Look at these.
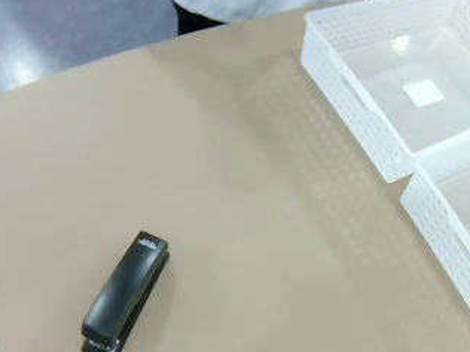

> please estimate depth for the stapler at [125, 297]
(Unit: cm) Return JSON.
{"result_cm": 42.6}
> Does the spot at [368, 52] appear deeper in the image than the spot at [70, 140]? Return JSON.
{"result": true}
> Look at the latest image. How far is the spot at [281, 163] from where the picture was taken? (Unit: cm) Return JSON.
{"result_cm": 58.0}
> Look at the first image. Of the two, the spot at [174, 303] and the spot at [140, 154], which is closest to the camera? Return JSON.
{"result": "spot at [174, 303]"}
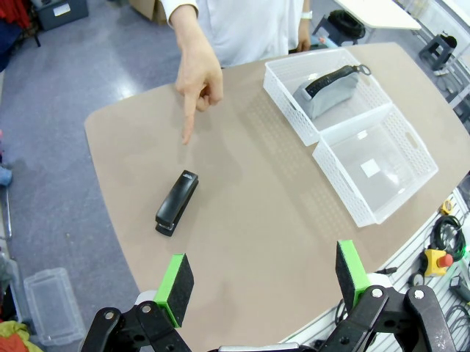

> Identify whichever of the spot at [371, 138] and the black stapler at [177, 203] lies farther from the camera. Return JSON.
{"result": "spot at [371, 138]"}
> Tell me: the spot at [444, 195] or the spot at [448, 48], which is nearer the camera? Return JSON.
{"result": "spot at [444, 195]"}
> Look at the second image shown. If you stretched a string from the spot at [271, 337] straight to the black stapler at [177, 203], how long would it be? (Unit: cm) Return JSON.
{"result_cm": 29.1}
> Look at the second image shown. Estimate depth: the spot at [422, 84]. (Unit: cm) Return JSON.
{"result_cm": 80.6}
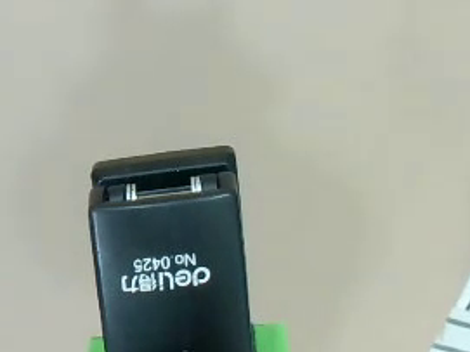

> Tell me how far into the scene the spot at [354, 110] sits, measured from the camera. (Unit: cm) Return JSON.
{"result_cm": 36.6}
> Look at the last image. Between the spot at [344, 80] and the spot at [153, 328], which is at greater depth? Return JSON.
{"result": "spot at [344, 80]"}
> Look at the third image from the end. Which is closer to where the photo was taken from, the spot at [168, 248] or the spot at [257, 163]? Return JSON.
{"result": "spot at [168, 248]"}
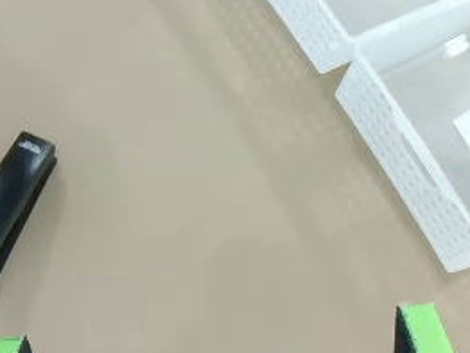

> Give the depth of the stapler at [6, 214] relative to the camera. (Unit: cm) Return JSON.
{"result_cm": 41.8}
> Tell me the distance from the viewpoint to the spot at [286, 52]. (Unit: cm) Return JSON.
{"result_cm": 59.6}
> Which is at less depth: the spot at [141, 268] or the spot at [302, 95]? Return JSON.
{"result": "spot at [141, 268]"}
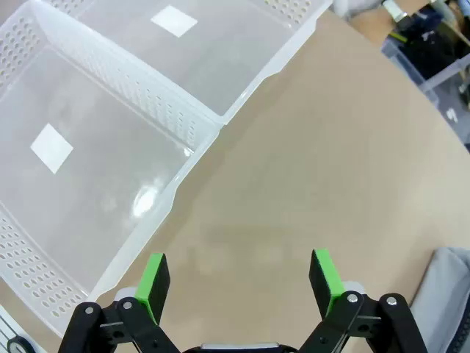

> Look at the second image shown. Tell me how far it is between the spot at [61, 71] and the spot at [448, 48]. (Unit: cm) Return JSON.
{"result_cm": 397.1}
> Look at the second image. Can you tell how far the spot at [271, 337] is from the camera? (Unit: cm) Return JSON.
{"result_cm": 41.6}
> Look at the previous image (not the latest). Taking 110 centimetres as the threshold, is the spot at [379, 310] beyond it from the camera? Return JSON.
{"result": false}
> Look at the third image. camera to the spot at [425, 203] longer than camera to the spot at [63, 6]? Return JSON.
{"result": true}
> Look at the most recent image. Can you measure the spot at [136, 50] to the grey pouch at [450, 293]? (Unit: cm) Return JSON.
{"result_cm": 49.9}
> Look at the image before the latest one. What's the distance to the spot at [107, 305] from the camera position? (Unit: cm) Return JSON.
{"result_cm": 46.7}
